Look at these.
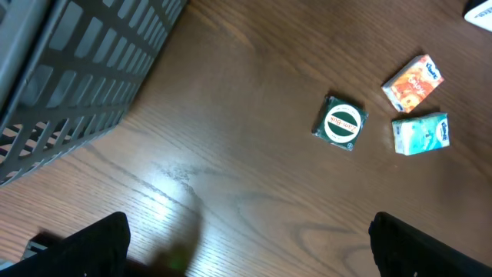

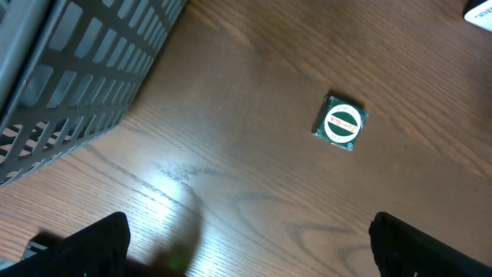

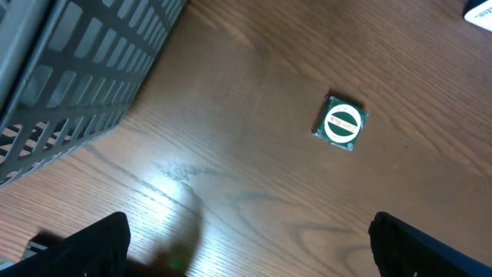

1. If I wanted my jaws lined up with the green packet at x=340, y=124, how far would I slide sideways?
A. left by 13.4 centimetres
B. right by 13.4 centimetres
B.
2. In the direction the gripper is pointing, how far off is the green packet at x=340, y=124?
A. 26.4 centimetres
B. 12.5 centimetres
A.
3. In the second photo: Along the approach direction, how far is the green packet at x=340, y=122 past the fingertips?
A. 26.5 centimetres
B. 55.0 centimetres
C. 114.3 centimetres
A.
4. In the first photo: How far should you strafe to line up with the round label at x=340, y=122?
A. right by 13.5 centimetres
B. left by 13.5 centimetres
A.
